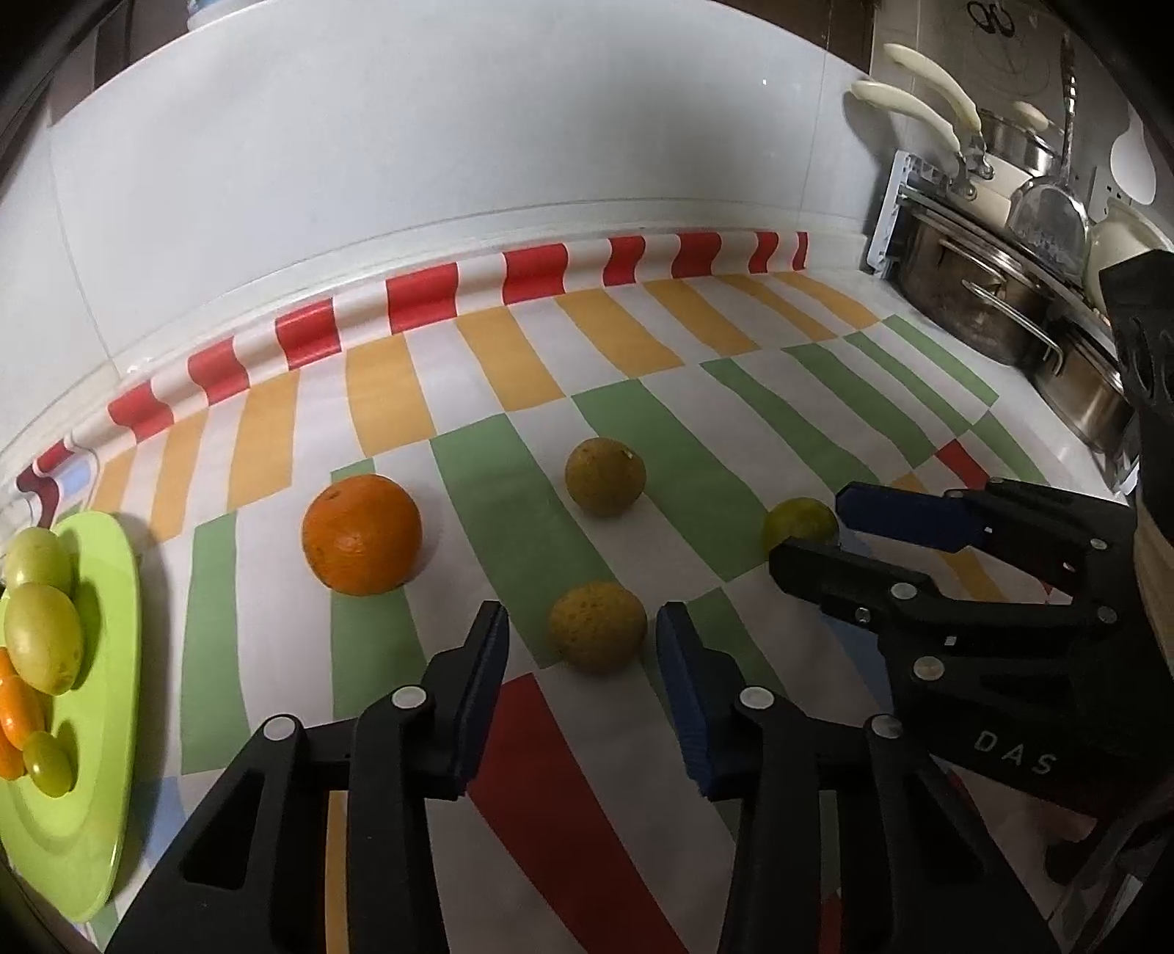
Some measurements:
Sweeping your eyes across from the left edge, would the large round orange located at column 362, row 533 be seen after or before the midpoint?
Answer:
Before
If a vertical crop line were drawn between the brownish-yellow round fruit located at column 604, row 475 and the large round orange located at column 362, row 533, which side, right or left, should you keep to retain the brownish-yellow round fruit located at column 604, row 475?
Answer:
Right
